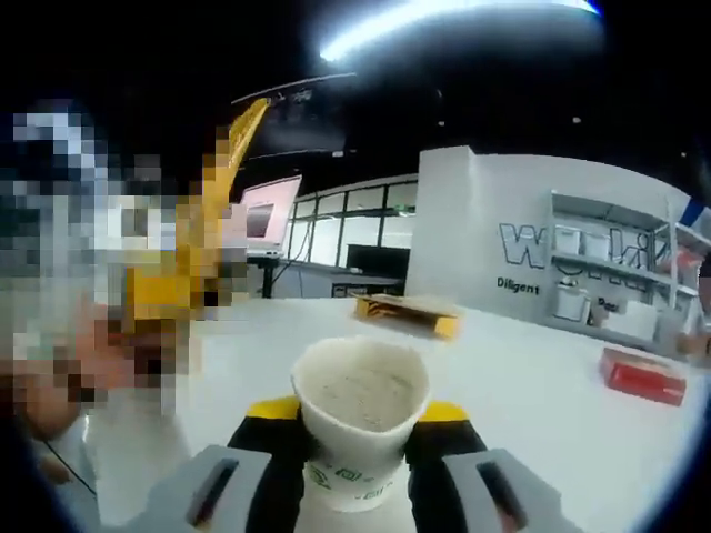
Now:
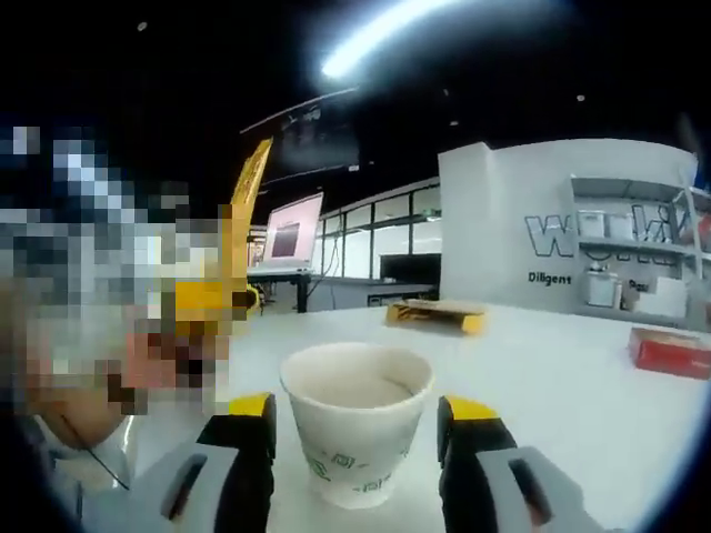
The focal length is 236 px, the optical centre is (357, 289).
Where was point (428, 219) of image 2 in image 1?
[400, 214]
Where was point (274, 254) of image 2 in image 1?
[245, 234]
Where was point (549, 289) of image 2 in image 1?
[516, 296]
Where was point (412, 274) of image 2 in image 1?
[379, 267]
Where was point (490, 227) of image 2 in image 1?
[463, 229]
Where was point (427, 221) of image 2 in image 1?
[399, 216]
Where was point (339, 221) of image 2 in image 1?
[311, 206]
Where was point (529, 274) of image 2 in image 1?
[497, 280]
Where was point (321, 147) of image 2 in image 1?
[306, 128]
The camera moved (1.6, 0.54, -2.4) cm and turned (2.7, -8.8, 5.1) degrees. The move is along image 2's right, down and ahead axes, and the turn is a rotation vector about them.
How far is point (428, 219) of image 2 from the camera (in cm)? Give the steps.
Match in image 1: (400, 214)
Lens distortion: small
Corrected for the turn = (400, 214) rotated by (-2.7, 8.8, -5.1) degrees = (431, 218)
Shift in x = 431 - 428 = 3 px, too small to triangulate
Estimated depth ~ 372.2 cm
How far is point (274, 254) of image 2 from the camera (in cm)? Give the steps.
Match in image 1: (245, 234)
Lens distortion: too large to triangulate
Estimated depth ~ 83.5 cm
